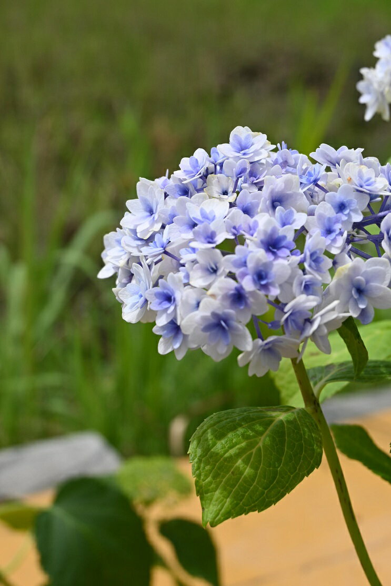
Could you tell me how long the pale lavender floret at (216, 330) is in the real world? In mm, please. Answer: 35
Not the length, the width: how wide is the dark green foliage at (251, 458)? In mm, please. Answer: 57
